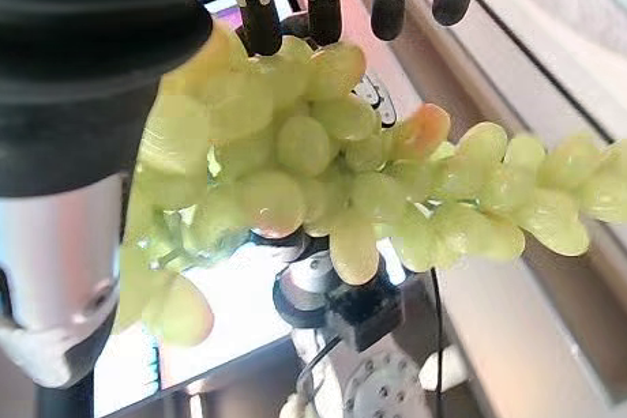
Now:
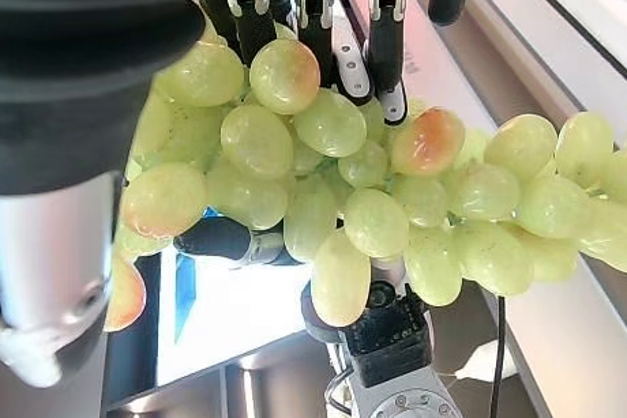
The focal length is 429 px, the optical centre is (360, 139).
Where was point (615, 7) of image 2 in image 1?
[553, 29]
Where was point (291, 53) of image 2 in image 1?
moved
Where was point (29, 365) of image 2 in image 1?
on the gripper
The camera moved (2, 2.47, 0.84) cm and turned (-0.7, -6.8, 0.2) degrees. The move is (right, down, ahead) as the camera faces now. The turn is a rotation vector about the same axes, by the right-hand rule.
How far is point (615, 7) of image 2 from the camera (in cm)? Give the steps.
In image 1: (553, 29)
Lens distortion: small
Without the rotation = (553, 29) rotated by (0.7, 6.8, -0.2) degrees = (618, 15)
Parallax in y = 15 − 7 = 8 px, too small to triangulate
Estimated depth ≈ 143.2 cm
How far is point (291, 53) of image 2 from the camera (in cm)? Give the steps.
In image 1: it moved, so can't triangulate
Estimated depth ≈ 13.0 cm
